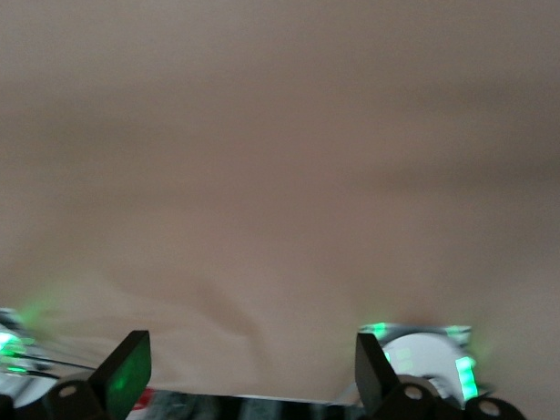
Q1. Straight-line distance, the surface at <126, 322> to the surface at <514, 258>? Use centimeters. Just the number.
A1. 79.5

Q2. How far does the camera sit from the surface at <249, 192>? Use centimeters. Just the number.
A2. 58.4

Q3. Now find how far the surface at <249, 192> is from the surface at <100, 121>. Use centimeters. Just the number.
A3. 26.4

